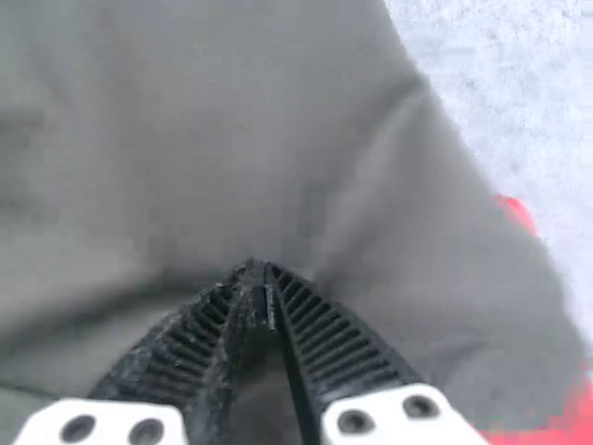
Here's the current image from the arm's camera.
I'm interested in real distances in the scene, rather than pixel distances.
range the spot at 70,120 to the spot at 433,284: 0.122 metres
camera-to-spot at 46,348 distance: 0.107 metres
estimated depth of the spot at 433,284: 0.148 metres
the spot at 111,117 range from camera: 0.105 metres
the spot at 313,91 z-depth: 0.127 metres
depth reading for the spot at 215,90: 0.115 metres
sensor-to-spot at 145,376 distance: 0.084 metres
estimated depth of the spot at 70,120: 0.101 metres
